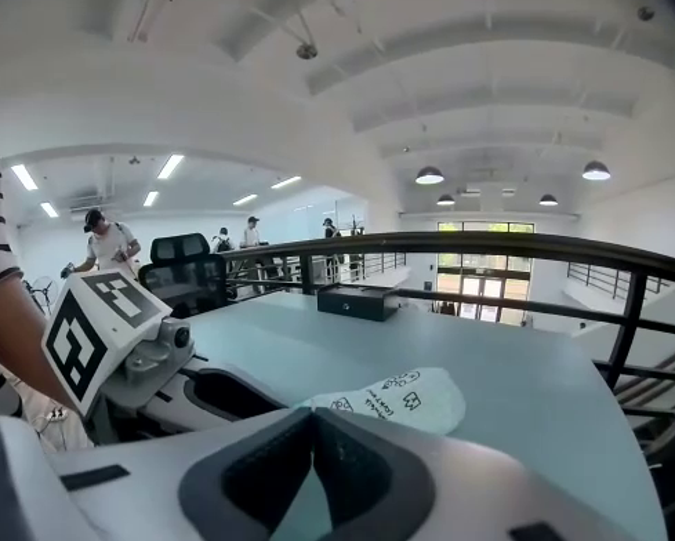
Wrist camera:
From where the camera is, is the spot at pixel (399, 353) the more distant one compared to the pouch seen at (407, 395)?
yes
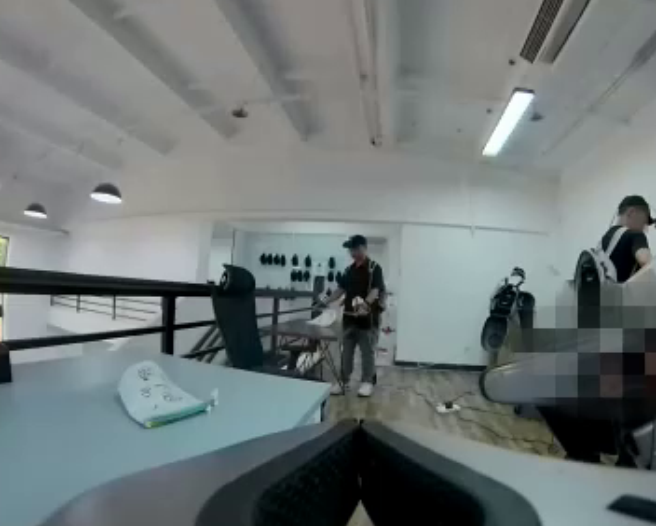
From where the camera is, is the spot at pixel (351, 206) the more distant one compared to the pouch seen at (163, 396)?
yes
